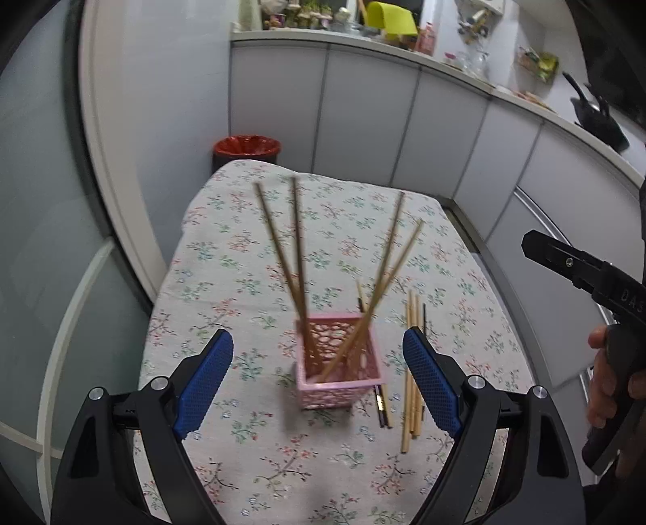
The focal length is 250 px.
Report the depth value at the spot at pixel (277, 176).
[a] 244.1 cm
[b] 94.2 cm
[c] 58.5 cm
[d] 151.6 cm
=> [c] 58.5 cm
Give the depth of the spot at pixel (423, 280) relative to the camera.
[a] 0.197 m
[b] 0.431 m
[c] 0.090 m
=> [b] 0.431 m
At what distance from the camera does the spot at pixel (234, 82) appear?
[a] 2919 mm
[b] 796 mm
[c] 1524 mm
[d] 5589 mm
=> [b] 796 mm
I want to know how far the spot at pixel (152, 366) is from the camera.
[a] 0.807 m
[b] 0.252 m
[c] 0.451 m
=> [b] 0.252 m
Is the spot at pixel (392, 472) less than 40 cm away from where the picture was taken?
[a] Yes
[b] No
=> [a] Yes
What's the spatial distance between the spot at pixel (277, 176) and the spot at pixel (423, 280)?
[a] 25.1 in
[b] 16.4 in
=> [b] 16.4 in
